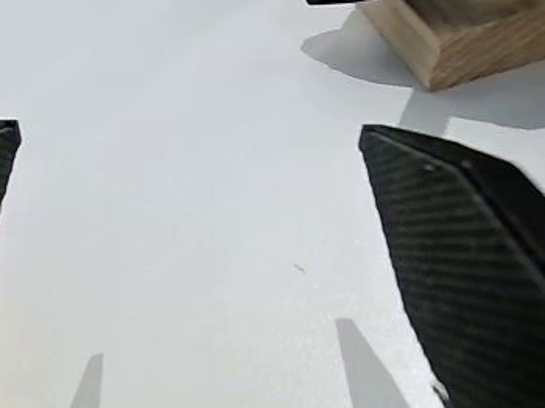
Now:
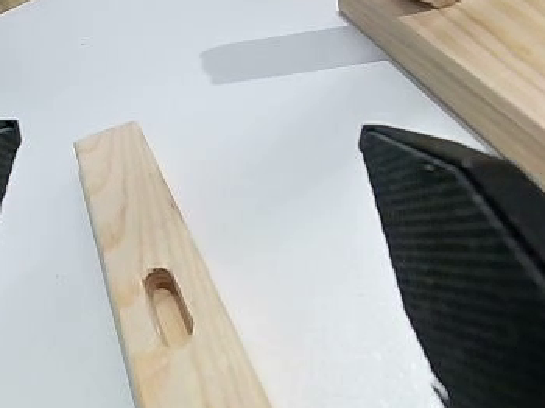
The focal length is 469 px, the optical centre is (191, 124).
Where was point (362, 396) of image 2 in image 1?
out of view
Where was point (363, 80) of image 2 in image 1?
[199, 115]
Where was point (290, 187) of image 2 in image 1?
[103, 293]
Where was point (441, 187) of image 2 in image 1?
on the gripper
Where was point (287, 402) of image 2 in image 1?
out of view
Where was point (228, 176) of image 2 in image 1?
[26, 283]
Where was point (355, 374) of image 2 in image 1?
out of view
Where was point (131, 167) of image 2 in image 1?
out of view
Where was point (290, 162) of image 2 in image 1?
[106, 251]
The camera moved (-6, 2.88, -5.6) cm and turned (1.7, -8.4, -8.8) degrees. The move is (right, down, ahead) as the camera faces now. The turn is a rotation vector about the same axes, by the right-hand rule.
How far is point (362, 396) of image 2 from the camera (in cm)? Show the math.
Match in image 1: out of view, so can't triangulate
Estimated depth: about 14.7 cm
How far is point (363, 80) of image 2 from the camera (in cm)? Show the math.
Match in image 1: (199, 115)
Lens distortion: small
Without the rotation = (199, 115) rotated by (-1.7, 8.4, 8.8) degrees = (268, 136)
Parallax in x = 268 - 363 = -95 px
Pixels from centre = 268 - 191 = 77 px
Depth = (focal length * move right - pixels from centre * move ahead) / parallax = (469 * (-6) - 77 * (-5.6)) / (-95) = (-2814 - (-431.2)) / (-95) = -2382.8 / (-95) = 25.1 cm
